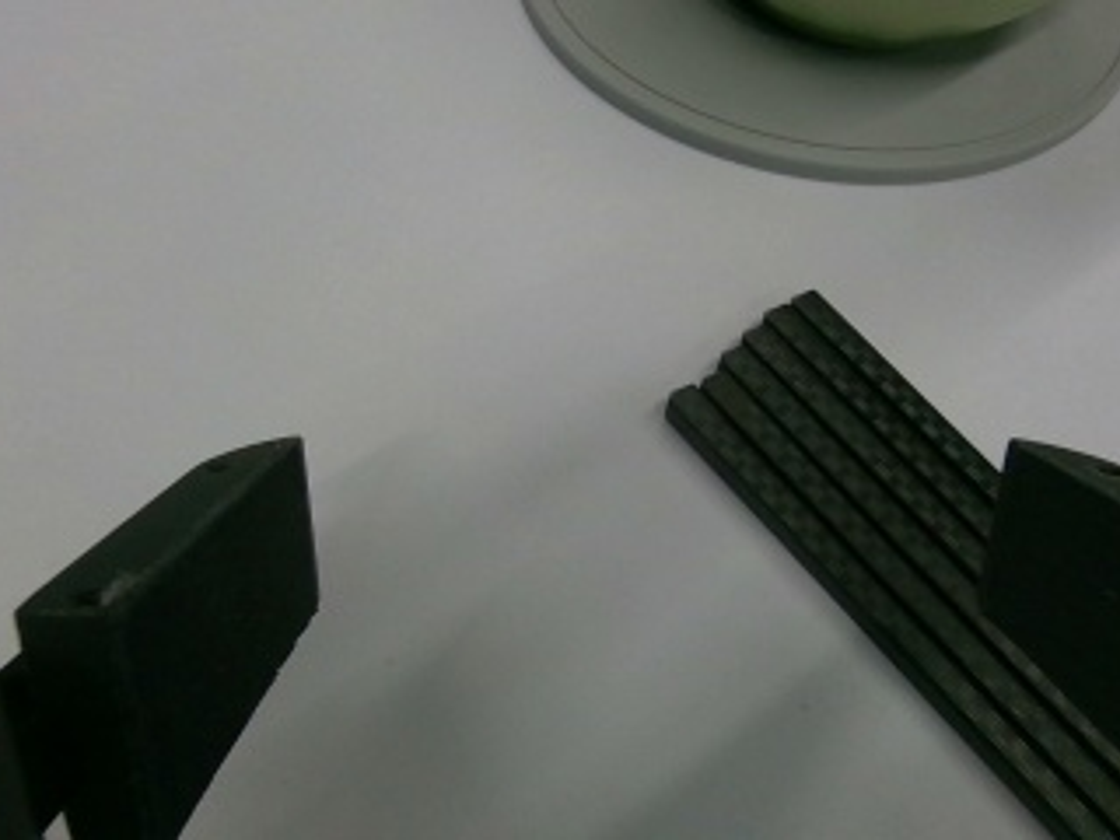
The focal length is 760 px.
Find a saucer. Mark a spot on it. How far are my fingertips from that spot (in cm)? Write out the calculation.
Where the fingertips would meet: pixel (646, 470), depth ≈ 11.4 cm
Saucer: pixel (838, 134), depth ≈ 16.4 cm
Forward = object depth − fingertip depth = 16.4 − 11.4 = 5.0 cm
Right of the fingertips ≈ 4.6 cm
Down from the fingertips ≈ -7.0 cm
Total distance = √(forward² + right² + down²) = √(5.0² + 4.6² + (-7.0)²) = 9.8 cm
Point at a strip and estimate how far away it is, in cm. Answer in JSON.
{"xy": [869, 509], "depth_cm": 12.4}
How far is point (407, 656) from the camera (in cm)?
11.7
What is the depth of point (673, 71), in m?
0.172
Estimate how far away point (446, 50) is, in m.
0.180
